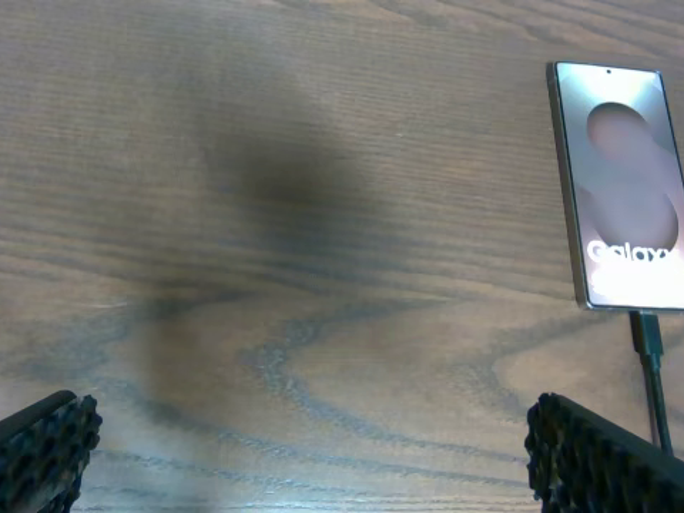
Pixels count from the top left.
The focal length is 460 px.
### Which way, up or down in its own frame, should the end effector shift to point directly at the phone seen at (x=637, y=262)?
Down.

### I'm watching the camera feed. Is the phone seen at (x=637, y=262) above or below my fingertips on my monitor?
Above.

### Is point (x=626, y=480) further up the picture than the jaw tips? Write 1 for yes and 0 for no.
0.

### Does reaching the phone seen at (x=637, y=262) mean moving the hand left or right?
Right.

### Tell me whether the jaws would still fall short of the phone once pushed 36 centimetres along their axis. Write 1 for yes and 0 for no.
0

